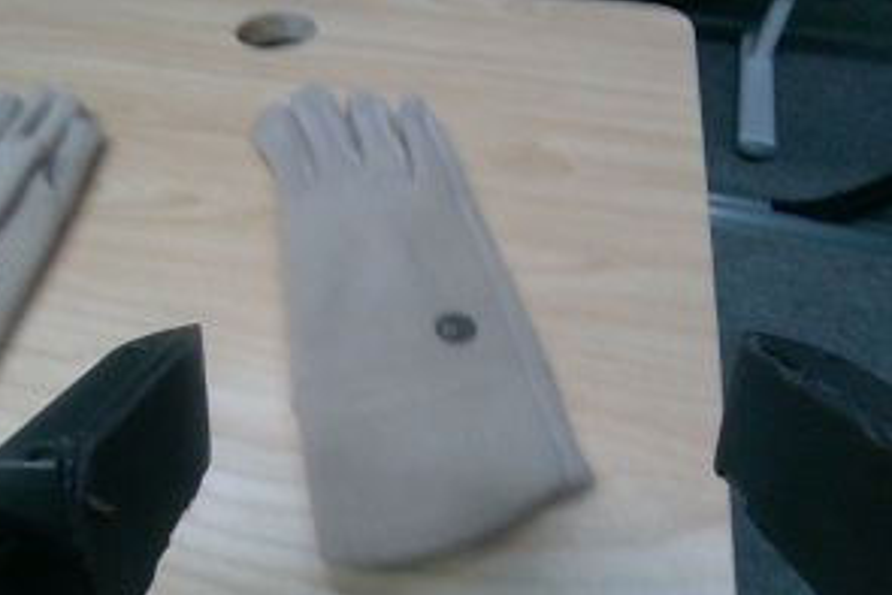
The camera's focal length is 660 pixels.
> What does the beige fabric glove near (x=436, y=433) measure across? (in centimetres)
8.9 centimetres
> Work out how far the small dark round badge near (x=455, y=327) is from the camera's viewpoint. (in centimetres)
23.3 centimetres
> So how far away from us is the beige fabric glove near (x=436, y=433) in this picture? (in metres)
0.207 metres
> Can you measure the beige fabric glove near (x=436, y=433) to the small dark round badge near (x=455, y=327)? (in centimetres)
4.3 centimetres
